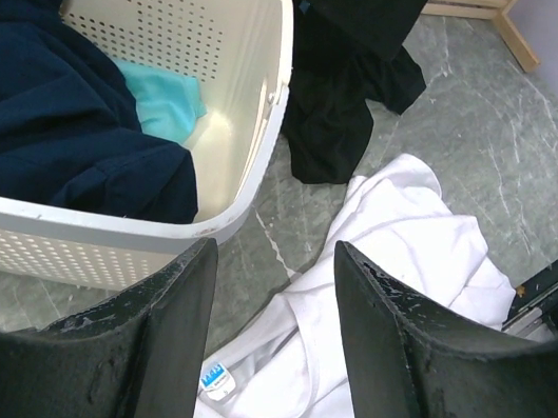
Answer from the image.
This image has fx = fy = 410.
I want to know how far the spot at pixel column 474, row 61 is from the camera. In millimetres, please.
690 mm
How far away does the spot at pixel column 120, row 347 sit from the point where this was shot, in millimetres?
68 mm
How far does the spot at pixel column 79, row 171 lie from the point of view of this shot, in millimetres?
299 mm
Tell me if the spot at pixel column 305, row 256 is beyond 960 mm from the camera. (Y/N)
N
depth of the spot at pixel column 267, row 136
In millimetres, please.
269 mm
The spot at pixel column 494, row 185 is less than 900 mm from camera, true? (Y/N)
Y
